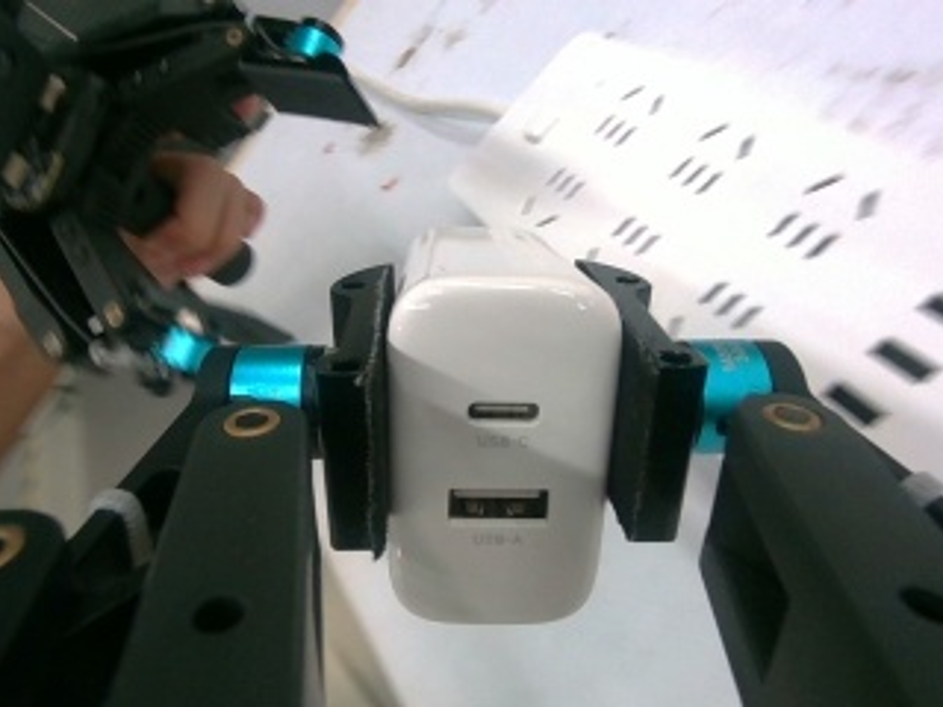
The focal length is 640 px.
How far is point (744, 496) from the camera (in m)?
0.074
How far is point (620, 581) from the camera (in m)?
0.189
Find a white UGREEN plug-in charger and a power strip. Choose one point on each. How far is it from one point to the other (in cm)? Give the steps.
White UGREEN plug-in charger: at (505, 322), depth ≈ 9.2 cm
Power strip: at (808, 240), depth ≈ 16.3 cm
Difference in the image plane ≈ 9.0 cm
Depth difference = 16.3 - 9.2 = 7.1 cm
Straight-line distance = sqrt(difference in the image plane^2 + depth difference^2) = sqrt(9.0^2 + 7.1^2) = 11.5 cm
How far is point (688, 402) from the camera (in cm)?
8.6
